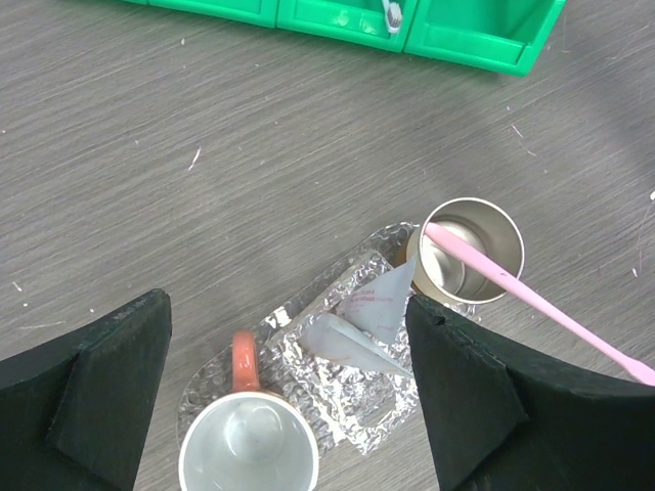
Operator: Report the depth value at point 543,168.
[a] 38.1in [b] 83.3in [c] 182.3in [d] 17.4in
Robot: [d]
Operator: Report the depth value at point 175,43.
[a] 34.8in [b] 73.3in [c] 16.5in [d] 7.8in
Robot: [c]
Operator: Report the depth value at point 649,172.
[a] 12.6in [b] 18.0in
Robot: [b]
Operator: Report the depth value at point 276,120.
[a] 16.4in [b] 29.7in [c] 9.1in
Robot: [a]
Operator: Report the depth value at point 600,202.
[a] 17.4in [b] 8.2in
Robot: [a]
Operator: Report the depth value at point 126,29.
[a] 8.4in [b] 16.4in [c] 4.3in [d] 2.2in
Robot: [b]
